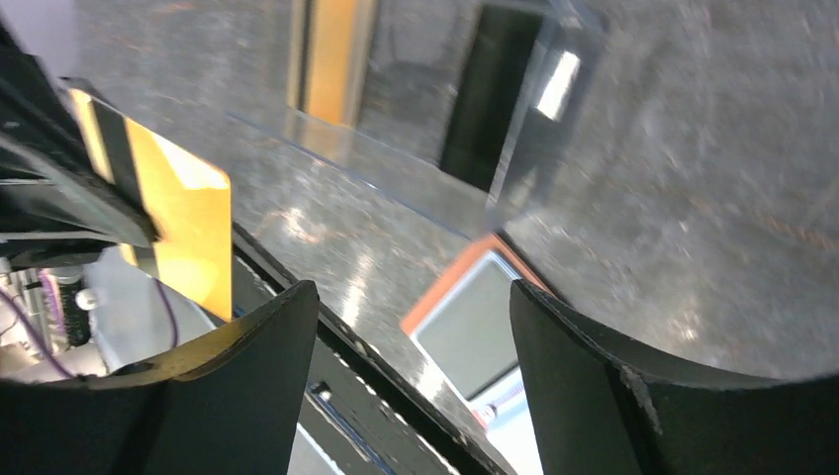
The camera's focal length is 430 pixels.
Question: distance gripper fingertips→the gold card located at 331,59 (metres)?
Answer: 0.181 m

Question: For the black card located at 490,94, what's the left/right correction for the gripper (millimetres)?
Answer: right 38 mm

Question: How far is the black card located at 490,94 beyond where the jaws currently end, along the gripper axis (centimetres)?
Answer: 11.3 cm

